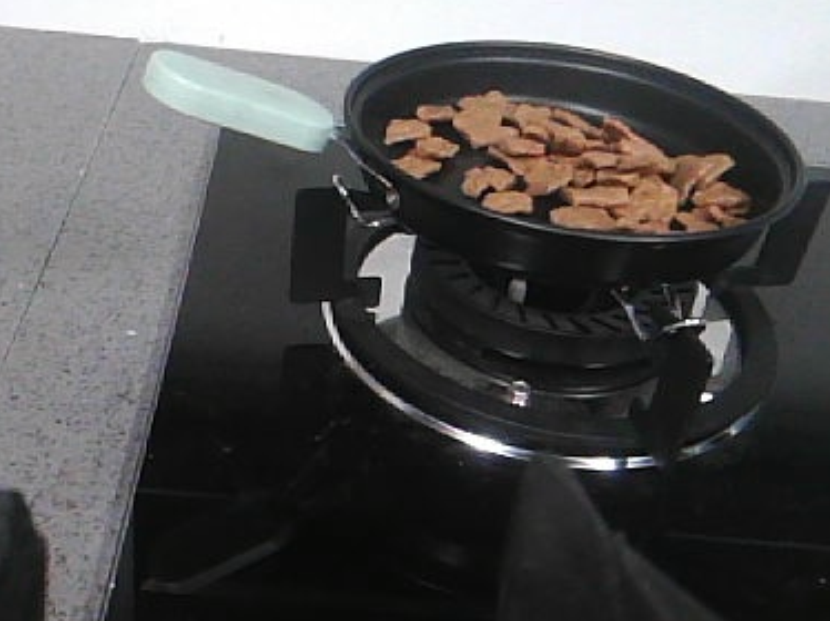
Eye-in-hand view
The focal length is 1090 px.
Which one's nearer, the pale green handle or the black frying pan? pale green handle
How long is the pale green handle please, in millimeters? 63
